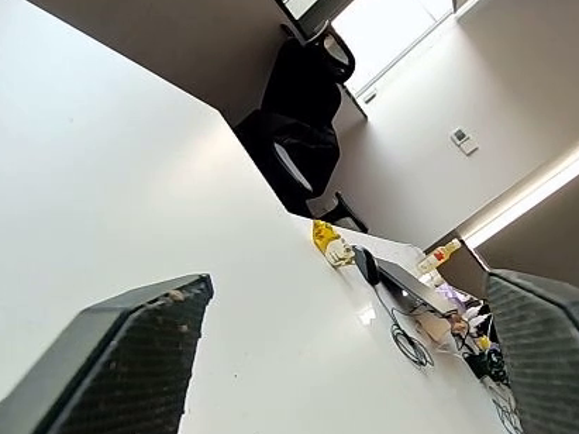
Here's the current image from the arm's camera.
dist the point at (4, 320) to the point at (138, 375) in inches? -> 8.1
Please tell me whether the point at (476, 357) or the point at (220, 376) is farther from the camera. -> point at (476, 357)
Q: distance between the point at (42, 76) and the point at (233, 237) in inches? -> 9.2
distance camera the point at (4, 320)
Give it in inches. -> 9.2
